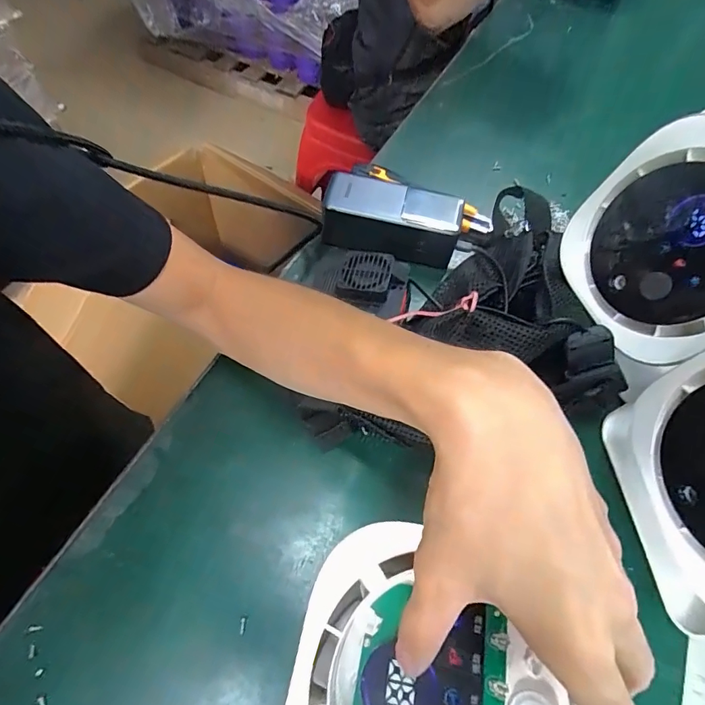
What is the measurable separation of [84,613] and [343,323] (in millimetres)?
248

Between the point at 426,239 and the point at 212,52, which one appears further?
the point at 212,52

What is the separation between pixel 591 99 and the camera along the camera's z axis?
1.05 meters

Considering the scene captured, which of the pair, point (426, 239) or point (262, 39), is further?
point (262, 39)

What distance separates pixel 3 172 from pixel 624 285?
388mm

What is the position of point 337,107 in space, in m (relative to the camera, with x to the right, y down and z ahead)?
(-0.031, -0.531, 0.987)

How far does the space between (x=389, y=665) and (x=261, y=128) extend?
6.340ft

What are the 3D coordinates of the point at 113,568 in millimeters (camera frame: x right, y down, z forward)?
(-157, 142, 298)

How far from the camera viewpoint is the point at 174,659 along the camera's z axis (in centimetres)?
27.9

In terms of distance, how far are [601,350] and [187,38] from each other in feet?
5.71

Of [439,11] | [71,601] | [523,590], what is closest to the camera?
[523,590]

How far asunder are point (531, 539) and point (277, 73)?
1.75 metres

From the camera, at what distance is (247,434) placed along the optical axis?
352 millimetres

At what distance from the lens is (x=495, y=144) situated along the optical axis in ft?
1.98

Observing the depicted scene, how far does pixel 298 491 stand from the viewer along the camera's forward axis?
0.34 m

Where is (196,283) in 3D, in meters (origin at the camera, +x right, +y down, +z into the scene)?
(-0.102, -0.045, 0.297)

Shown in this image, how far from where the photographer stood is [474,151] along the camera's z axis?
2.041 ft

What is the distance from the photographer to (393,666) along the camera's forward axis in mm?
204

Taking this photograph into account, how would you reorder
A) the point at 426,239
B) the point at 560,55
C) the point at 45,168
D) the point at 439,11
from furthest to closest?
the point at 560,55 > the point at 439,11 > the point at 426,239 > the point at 45,168

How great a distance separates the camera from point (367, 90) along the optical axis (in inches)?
34.72

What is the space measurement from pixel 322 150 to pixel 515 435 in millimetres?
1044

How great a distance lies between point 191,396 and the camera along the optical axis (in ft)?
1.19

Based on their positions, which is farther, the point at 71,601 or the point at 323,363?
the point at 71,601
